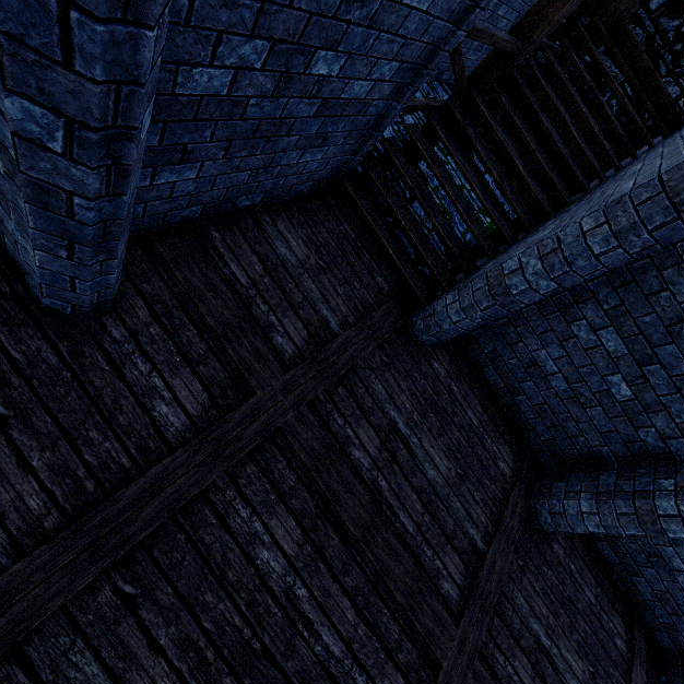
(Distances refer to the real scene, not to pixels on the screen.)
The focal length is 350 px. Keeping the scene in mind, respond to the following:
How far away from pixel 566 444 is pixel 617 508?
96 cm

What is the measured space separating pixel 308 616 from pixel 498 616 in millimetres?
2404

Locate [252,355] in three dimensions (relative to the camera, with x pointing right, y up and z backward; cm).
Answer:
(-81, -12, -318)

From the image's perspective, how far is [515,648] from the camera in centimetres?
379

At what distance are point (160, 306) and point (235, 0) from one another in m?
2.06

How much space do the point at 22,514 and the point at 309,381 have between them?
85.3 inches

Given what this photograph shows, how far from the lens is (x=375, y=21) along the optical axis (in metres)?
2.38

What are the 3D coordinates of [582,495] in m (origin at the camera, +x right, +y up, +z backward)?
(3.01, -1.92, -4.40)

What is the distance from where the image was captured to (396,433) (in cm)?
388

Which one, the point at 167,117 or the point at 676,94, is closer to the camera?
the point at 167,117

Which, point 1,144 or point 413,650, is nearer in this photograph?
point 1,144

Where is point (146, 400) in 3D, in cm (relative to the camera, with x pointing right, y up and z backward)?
(-145, -43, -259)

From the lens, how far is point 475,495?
14.0 feet

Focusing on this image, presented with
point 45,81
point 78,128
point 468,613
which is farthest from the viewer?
point 468,613

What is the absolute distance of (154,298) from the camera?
287 centimetres

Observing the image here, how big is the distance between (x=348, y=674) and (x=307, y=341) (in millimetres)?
2771

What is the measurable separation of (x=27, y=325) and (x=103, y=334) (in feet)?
1.39

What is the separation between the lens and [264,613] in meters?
2.56

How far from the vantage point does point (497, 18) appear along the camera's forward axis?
7.48m

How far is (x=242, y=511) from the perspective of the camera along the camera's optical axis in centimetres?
270

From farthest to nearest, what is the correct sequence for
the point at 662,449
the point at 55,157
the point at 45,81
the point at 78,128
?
the point at 662,449 → the point at 55,157 → the point at 78,128 → the point at 45,81

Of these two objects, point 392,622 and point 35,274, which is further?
point 392,622

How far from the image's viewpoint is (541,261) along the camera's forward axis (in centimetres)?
329
